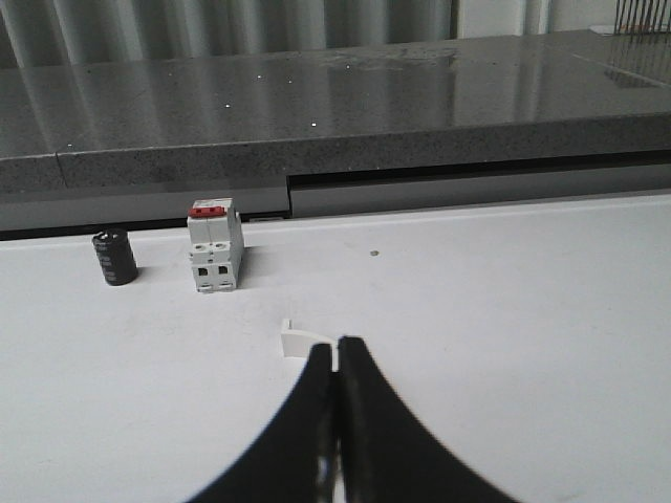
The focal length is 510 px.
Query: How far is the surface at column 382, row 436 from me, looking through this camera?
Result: 0.075 meters
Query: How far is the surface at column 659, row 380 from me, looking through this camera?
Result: 0.344 meters
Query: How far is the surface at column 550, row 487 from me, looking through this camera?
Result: 0.281 meters
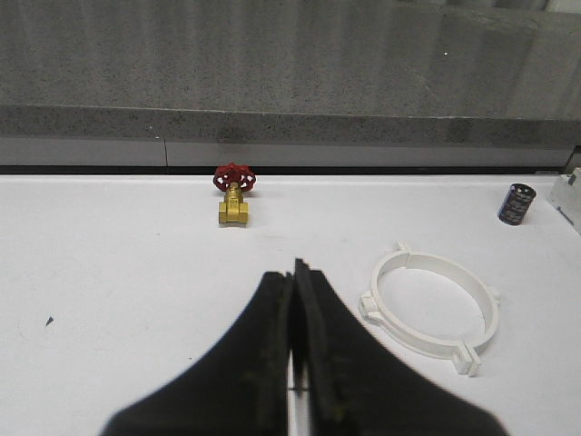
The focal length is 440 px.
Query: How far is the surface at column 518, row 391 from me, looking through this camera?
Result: 0.382 meters
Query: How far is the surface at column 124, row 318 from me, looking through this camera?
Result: 0.407 meters
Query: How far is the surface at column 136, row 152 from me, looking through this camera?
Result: 0.571 meters
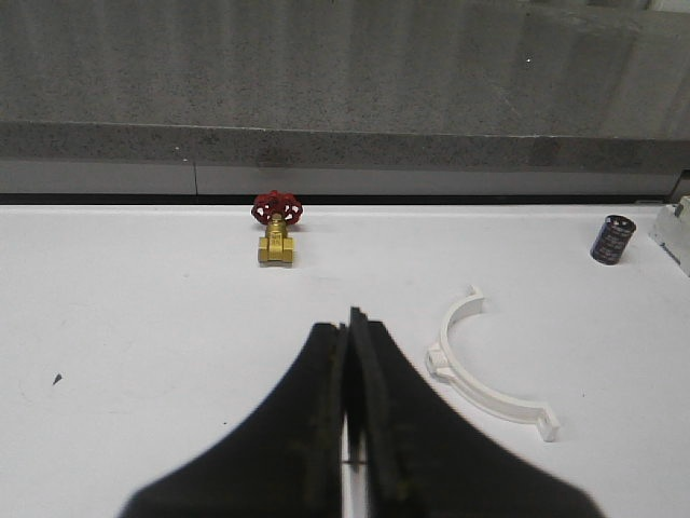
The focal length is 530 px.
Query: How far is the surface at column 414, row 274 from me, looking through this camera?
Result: 0.524 meters
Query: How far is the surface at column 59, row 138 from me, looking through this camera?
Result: 0.513 meters
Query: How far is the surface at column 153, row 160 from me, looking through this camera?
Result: 0.543 meters
